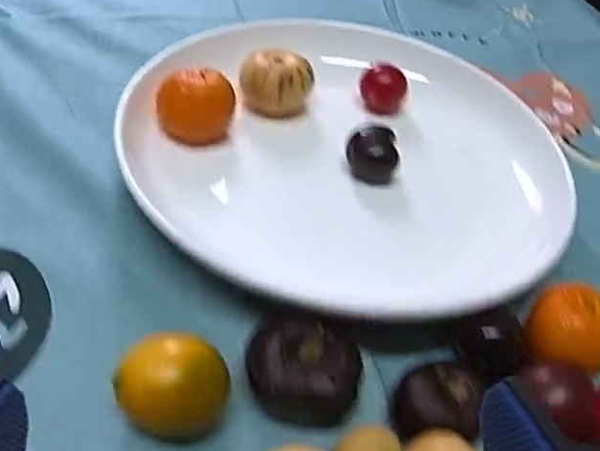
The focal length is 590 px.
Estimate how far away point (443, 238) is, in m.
0.298
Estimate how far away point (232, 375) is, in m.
0.236
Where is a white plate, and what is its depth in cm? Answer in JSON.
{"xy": [301, 232], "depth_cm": 29.4}
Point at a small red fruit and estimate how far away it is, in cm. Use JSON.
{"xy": [383, 87], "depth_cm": 36.5}
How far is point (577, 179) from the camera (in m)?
0.356
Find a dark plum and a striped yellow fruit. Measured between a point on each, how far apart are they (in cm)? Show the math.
Dark plum: pixel (370, 155), depth ≈ 31.7 cm
Striped yellow fruit: pixel (277, 82), depth ≈ 34.3 cm
Gap across the image ≈ 6.7 cm
Depth gap = 34.3 - 31.7 = 2.6 cm
Distance = √(gap across the image² + depth gap²) = √(6.7² + 2.6²) = 7.2 cm
